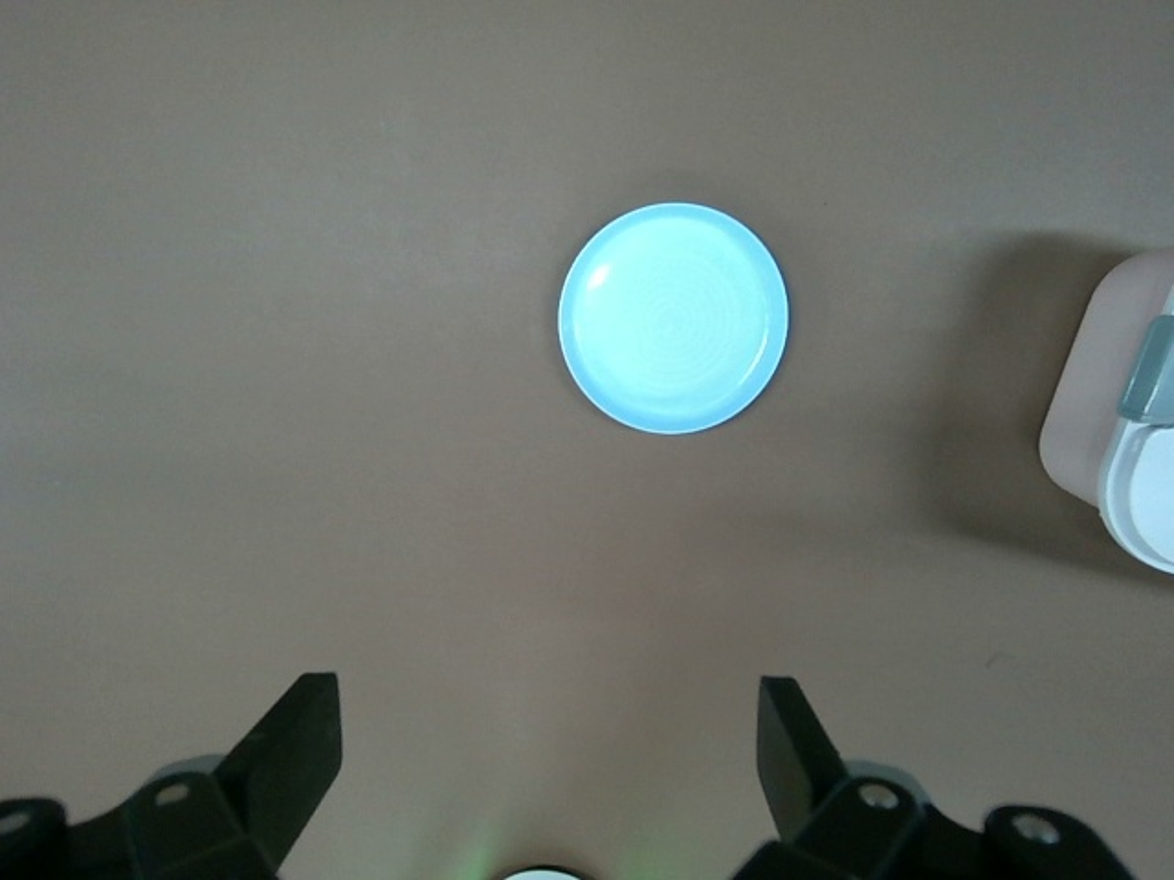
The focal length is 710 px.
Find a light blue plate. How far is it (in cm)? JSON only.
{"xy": [674, 310], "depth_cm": 58.7}
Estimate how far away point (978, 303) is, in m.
0.571
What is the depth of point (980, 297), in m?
0.571
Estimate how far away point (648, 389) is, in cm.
60.2
